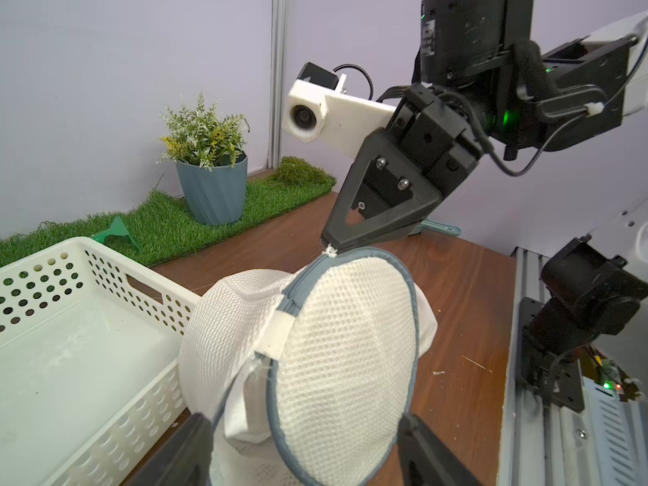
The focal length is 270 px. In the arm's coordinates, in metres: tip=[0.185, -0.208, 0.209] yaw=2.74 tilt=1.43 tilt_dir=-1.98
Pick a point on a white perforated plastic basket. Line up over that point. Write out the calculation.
White perforated plastic basket: at (47, 393)
Where the gripper would land: (293, 473)
Offset right in the image: about -0.250 m
Offset up in the image: about 0.110 m
Image right, in the arm's axes = (cos(yaw), sin(yaw)) = (cos(2.74), sin(2.74)) = (-0.920, 0.391)
Image up, in the arm's axes = (-sin(yaw), cos(yaw)) = (-0.391, -0.920)
Move = offset right * image right + offset up * image up = -0.250 * (-0.920, 0.391) + 0.110 * (-0.391, -0.920) = (0.187, -0.199) m
Goal = tip + move = (0.185, -0.208) + (0.187, -0.199) = (0.372, -0.407) m
Distance to move = sqrt(0.187^2 + (-0.199)^2) = 0.273 m
Lined up before the move (within 0.02 m)? 0.273 >= 0.02, so no
